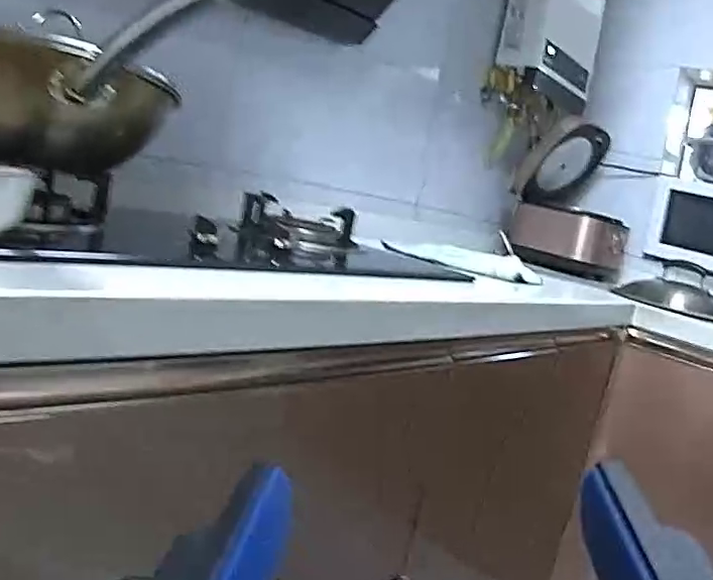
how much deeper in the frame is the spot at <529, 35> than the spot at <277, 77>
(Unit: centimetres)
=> Approx. 34.7cm
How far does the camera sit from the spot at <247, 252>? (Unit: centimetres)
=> Approx. 67.9cm
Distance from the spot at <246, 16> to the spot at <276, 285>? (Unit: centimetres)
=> Approx. 70.1cm
